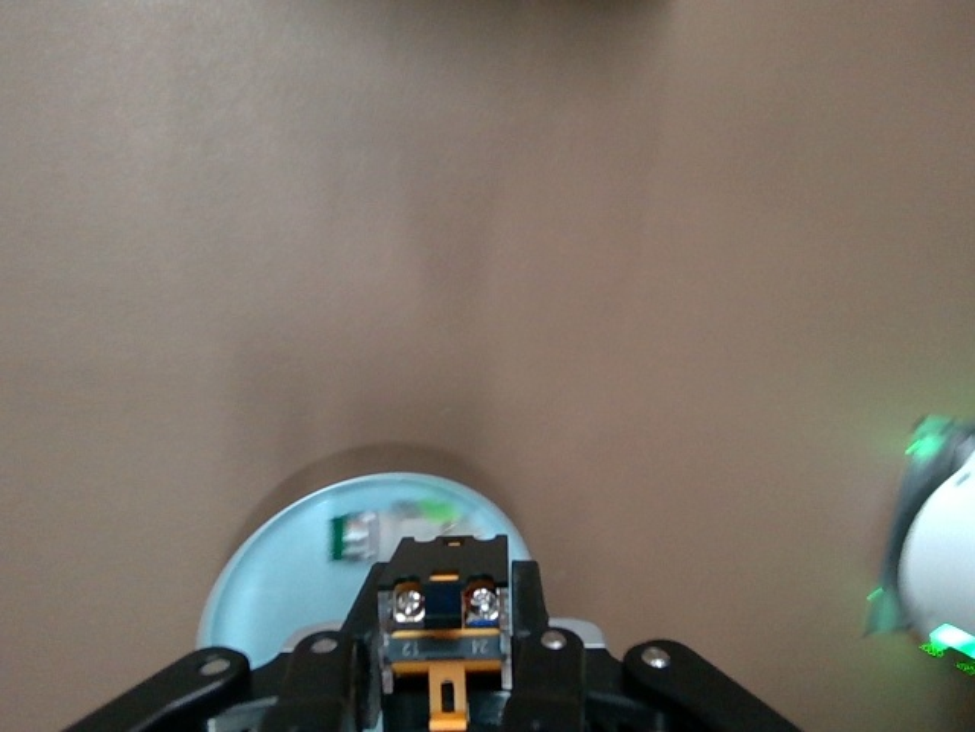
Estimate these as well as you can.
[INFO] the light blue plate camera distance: 0.32 m.
